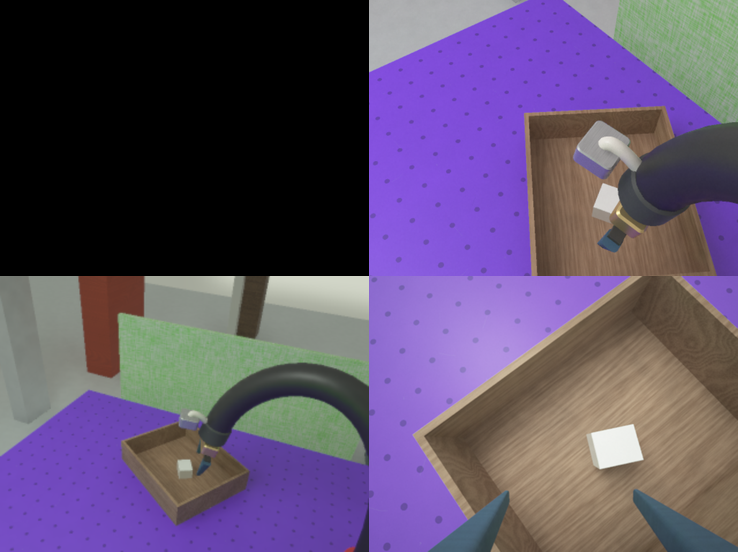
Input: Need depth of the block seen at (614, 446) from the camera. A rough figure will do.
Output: about 17 centimetres
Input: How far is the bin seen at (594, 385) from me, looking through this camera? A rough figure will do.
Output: about 21 centimetres
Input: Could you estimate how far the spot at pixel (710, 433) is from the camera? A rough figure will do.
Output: about 20 centimetres
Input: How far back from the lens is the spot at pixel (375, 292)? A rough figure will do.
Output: about 23 centimetres
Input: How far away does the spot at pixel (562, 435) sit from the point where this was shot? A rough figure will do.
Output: about 20 centimetres
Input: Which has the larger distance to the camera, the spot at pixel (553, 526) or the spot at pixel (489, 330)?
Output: the spot at pixel (489, 330)
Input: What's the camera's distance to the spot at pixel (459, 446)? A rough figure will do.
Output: about 18 centimetres
